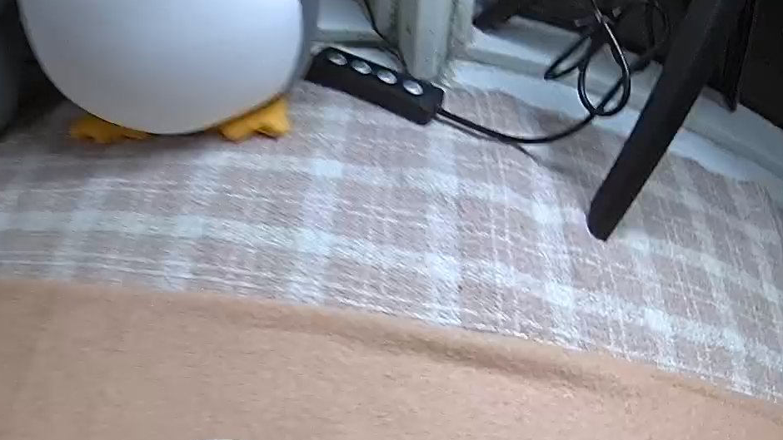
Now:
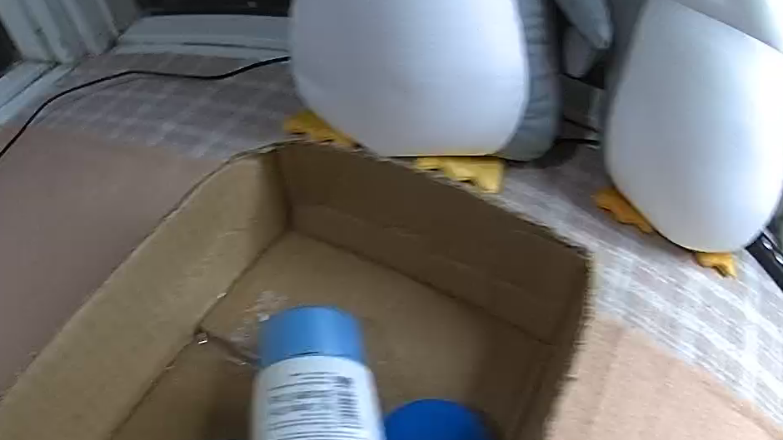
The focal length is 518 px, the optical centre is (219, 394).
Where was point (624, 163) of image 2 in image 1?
[61, 79]
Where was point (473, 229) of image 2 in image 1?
out of view
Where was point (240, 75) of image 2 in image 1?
out of view
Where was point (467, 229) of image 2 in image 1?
out of view
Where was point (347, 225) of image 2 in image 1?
out of view
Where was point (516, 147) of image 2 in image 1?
out of view
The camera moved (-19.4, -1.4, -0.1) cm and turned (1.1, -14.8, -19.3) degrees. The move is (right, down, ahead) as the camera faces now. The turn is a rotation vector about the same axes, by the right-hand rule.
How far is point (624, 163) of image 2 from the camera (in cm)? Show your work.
Match in image 1: (61, 79)
Lens distortion: too large to triangulate
Depth ≈ 19.8 cm
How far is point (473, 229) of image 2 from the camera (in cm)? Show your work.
Match in image 1: out of view, so can't triangulate
Depth ≈ 19.1 cm
